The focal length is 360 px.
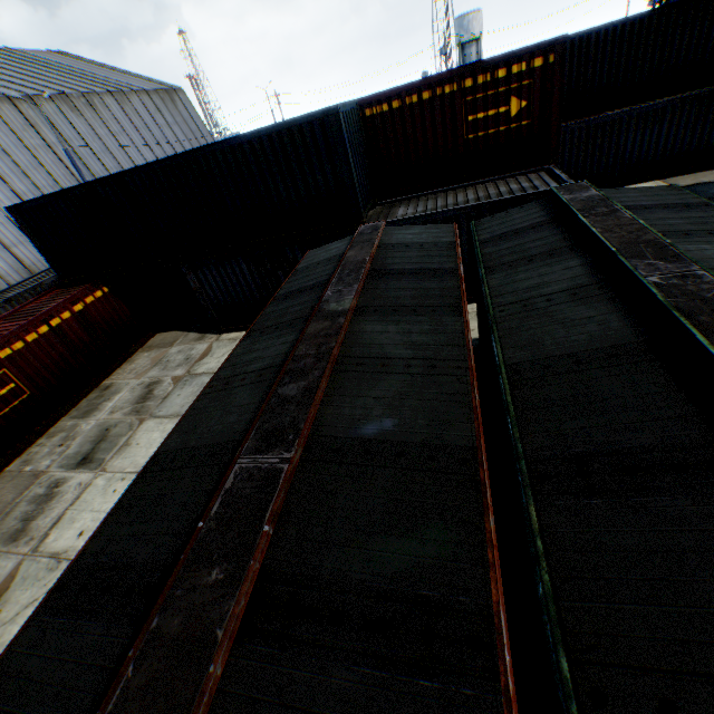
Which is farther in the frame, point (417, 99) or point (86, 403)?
point (86, 403)

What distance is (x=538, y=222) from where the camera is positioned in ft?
19.0

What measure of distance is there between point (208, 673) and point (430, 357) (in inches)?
117

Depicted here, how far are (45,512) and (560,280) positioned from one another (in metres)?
11.7

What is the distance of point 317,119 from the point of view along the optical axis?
9.03 m

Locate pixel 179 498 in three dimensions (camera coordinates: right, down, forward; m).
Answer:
(-1.50, 1.19, 3.01)

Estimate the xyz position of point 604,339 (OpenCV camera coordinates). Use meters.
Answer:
(2.26, -0.16, 3.26)

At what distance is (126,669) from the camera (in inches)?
72.7

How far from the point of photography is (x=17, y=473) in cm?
1003

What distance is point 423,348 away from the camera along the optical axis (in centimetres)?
394

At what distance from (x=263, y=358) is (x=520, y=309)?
3.15 meters

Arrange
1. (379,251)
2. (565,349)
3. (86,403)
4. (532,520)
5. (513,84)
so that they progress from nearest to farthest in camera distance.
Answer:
1. (532,520)
2. (565,349)
3. (379,251)
4. (513,84)
5. (86,403)

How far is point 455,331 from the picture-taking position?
4.13m

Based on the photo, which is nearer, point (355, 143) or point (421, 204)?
point (355, 143)

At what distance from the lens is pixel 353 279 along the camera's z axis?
5.24 metres

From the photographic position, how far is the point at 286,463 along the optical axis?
271cm

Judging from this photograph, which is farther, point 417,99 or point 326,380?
point 417,99

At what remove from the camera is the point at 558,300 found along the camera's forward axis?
3.98 meters

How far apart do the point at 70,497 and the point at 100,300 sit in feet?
25.6

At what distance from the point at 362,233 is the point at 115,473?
27.7 ft

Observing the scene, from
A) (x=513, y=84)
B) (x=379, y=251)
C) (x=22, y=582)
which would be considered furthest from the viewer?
(x=513, y=84)

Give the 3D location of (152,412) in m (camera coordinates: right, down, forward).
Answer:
(-6.22, 1.68, 10.84)

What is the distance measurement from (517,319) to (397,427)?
200 centimetres
